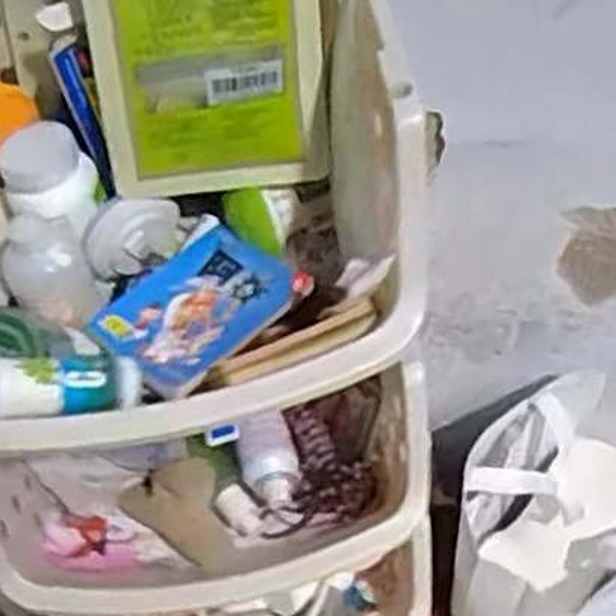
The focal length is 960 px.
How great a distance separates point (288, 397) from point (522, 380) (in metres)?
0.580

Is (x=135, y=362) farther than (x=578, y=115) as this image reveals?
No

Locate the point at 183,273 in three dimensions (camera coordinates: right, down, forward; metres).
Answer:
(-0.075, -0.021, 0.580)

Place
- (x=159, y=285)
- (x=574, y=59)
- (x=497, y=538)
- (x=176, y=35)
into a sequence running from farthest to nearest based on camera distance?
(x=497, y=538) → (x=574, y=59) → (x=159, y=285) → (x=176, y=35)

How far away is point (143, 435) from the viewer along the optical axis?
485 mm

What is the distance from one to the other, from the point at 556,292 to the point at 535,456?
0.171 metres

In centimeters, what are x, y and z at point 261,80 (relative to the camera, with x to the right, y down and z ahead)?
(-2.6, -12.8, 53.6)

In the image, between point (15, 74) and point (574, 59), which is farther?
point (574, 59)

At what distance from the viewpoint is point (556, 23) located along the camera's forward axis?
65.9 cm

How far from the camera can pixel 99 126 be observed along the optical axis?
0.563 m

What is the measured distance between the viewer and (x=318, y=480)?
28.93 inches

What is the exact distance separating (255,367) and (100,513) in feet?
1.076

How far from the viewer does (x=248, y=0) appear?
0.513 meters

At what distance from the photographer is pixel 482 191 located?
772 mm

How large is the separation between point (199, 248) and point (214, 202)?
0.030 m

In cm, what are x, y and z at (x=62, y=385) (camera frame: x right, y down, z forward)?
(-12.5, 3.9, 49.3)

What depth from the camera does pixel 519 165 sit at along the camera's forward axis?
748 millimetres

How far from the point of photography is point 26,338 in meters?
0.526

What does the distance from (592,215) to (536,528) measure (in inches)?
14.24

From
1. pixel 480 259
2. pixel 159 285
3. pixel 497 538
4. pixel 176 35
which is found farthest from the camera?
pixel 497 538

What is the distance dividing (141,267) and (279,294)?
9.6cm

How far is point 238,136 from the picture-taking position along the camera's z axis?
547 millimetres

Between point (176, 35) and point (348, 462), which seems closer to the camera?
point (176, 35)
